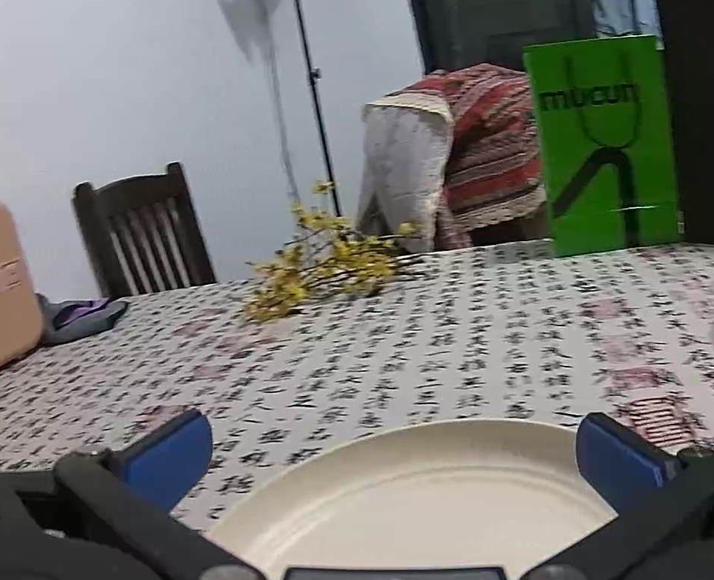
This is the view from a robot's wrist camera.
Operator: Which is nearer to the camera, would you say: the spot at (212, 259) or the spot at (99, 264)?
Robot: The spot at (99, 264).
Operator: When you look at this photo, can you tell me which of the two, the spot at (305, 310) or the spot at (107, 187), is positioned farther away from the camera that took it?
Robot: The spot at (107, 187).
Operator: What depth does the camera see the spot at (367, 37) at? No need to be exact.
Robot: 76 in.
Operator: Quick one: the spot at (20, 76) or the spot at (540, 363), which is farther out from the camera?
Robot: The spot at (20, 76).
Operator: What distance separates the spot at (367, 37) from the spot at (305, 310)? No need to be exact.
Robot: 61 in.
